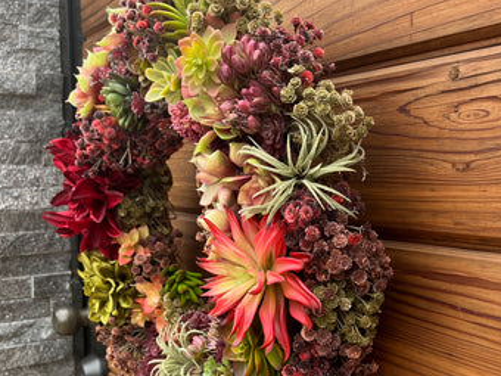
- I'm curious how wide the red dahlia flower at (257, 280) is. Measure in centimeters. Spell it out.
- Thirteen centimetres.
